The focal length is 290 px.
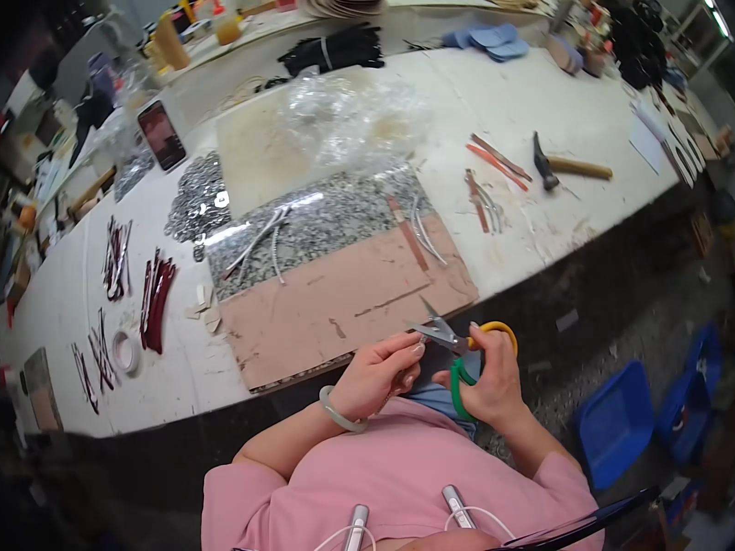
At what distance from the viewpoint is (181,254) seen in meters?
0.454

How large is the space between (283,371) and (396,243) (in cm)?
25.4

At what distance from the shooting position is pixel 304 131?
458 mm

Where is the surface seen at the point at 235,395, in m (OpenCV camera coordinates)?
(-0.217, 0.193, 0.397)

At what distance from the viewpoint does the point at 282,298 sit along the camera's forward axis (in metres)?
0.409

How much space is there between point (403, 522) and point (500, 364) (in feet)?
0.669

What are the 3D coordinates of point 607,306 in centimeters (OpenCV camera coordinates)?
(121.5, 16.2, 106.0)

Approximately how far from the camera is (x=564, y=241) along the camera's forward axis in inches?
17.28

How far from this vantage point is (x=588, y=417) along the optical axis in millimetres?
844

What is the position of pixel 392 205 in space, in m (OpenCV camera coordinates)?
(0.038, -0.110, 0.433)

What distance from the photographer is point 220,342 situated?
42.4 cm

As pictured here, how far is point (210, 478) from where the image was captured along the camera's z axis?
0.240 metres

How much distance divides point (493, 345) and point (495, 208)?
269mm

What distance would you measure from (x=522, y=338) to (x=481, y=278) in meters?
0.826

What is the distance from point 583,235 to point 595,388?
1.156 metres

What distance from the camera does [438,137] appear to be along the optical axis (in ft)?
1.594

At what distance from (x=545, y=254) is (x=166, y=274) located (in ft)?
2.322

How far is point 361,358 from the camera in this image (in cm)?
29.9
